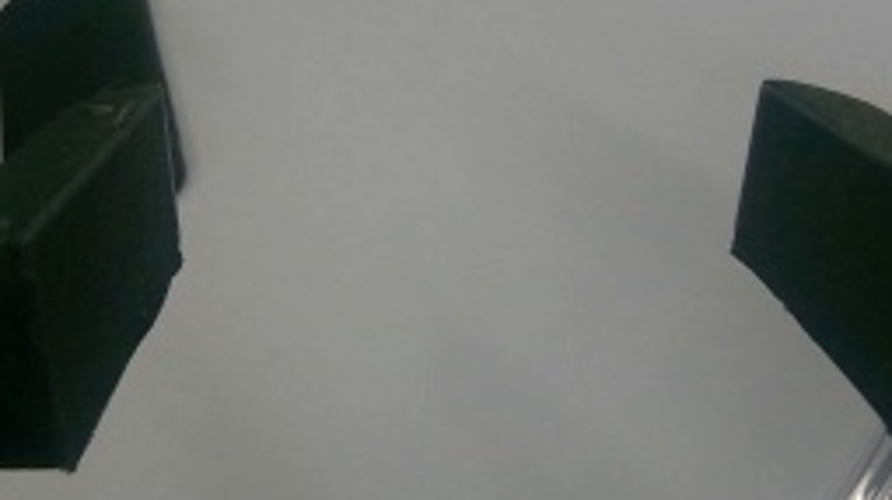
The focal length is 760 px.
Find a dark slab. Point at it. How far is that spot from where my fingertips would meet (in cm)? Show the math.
Where the fingertips would meet: pixel (464, 187), depth ≈ 11.2 cm
Dark slab: pixel (75, 47), depth ≈ 34.5 cm
Forward = object depth - fingertip depth = 34.5 - 11.2 = 23.3 cm
Right of the fingertips ≈ -15.9 cm
Down from the fingertips ≈ -5.0 cm
Straight-line distance = sqrt(forward^2 + right^2 + down^2) = sqrt(23.3^2 + (-15.9)^2 + (-5.0)^2) = 28.6 cm
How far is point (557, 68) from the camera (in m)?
0.27
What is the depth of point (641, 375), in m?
0.21
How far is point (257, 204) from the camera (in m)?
0.28
